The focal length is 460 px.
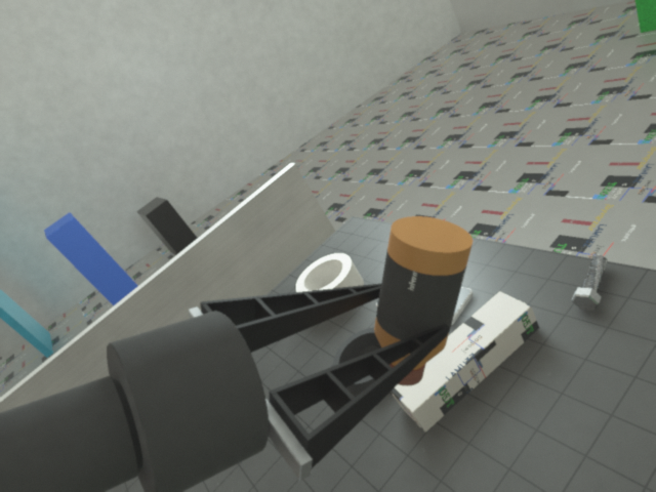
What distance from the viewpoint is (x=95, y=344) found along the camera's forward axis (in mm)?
893

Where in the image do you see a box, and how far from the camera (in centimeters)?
[467, 359], 50.7 centimeters

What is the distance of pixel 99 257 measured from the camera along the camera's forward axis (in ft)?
6.90

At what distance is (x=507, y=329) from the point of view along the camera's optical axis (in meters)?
0.52

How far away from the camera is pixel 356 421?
223 mm

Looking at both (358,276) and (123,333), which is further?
(123,333)

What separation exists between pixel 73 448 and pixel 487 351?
17.18 inches

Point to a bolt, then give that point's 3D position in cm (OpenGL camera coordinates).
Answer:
(590, 285), at (30.1, -4.5, -52.7)

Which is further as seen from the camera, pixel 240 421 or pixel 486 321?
pixel 486 321

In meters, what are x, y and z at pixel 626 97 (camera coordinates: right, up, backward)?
(1.351, 0.670, -2.080)

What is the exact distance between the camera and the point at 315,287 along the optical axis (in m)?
0.82

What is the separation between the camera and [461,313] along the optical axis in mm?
619

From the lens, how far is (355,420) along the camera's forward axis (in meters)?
0.22

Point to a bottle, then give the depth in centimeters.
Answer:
[420,282], 26.8 centimeters

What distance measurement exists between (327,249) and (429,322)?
667 mm

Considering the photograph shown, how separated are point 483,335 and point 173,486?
16.23 inches

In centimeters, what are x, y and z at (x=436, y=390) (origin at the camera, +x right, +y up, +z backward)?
(11.7, -15.5, -49.6)

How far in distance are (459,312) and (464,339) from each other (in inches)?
3.52

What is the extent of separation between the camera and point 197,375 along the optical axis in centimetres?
19.1

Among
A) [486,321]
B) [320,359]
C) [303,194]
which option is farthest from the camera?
[303,194]
